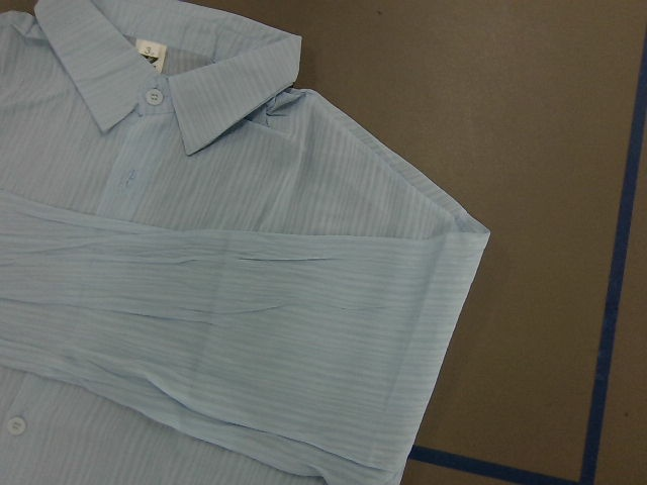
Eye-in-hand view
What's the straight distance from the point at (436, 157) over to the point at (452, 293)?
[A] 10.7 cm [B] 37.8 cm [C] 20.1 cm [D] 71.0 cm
A

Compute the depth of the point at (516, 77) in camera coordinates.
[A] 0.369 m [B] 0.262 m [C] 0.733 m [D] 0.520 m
A

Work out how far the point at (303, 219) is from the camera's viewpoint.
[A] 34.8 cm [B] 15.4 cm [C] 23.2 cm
A

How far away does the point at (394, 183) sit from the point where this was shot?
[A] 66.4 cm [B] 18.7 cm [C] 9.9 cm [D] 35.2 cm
D

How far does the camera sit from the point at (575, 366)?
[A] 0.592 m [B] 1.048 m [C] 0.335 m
C

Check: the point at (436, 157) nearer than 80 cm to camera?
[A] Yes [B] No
A

